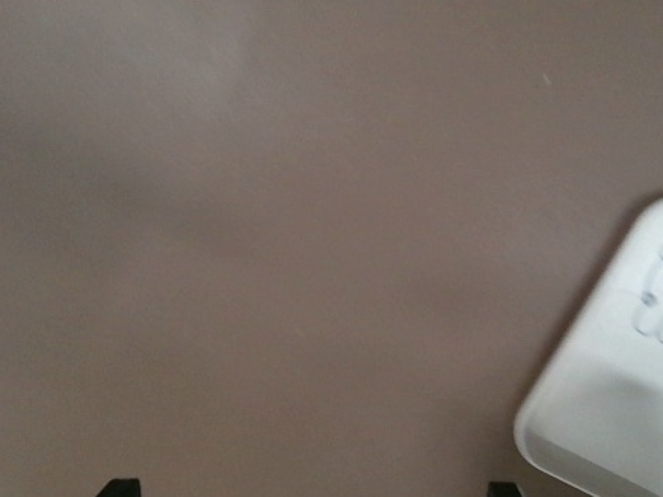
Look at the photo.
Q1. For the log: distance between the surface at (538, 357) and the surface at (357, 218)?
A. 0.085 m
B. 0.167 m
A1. B

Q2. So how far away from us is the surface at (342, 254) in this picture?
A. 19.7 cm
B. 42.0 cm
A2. B

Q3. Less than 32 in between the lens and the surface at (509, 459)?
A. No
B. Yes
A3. B

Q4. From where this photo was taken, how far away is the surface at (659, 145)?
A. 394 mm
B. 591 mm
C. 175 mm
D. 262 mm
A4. A

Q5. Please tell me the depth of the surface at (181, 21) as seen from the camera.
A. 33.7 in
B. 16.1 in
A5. B

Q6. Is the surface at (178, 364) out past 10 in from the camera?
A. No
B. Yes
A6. B

